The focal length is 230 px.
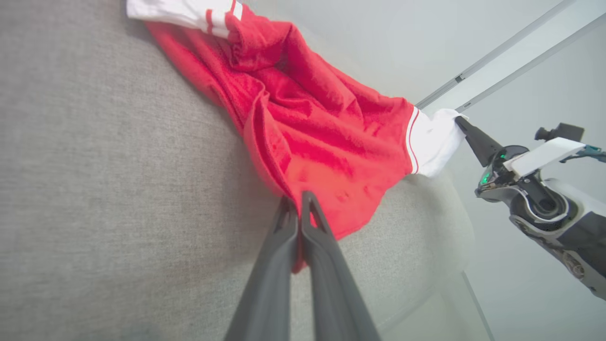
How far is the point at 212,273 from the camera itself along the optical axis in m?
0.13

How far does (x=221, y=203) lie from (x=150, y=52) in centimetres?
12.1

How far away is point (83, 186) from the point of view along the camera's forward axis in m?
0.11

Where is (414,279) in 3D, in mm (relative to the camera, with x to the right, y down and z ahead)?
(130, 115, 271)

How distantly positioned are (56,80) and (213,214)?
10.9 centimetres

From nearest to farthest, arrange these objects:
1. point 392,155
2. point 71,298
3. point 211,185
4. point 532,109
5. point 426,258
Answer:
point 71,298, point 211,185, point 392,155, point 426,258, point 532,109

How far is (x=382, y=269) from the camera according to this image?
9.36 inches

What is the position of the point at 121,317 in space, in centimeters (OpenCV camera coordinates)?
(-8.1, 6.0, 10.0)

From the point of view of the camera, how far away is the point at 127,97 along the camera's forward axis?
13.7 cm

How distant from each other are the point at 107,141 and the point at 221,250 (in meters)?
0.09

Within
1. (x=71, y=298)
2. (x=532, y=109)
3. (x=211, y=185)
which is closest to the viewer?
(x=71, y=298)

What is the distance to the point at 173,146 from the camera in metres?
0.14

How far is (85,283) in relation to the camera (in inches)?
3.77

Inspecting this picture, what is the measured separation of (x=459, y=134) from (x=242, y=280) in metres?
0.34

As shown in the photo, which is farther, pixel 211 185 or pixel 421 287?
pixel 421 287

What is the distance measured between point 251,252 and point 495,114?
1.24 metres

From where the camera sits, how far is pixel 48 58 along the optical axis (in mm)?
115

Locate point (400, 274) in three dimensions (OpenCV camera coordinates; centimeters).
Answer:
(10.8, 10.2, 25.7)

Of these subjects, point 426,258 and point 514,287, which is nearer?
point 426,258

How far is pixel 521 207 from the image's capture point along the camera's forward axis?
0.843 ft

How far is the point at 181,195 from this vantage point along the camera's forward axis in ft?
0.45

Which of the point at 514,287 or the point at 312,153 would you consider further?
the point at 514,287

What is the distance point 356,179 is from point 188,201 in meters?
0.14
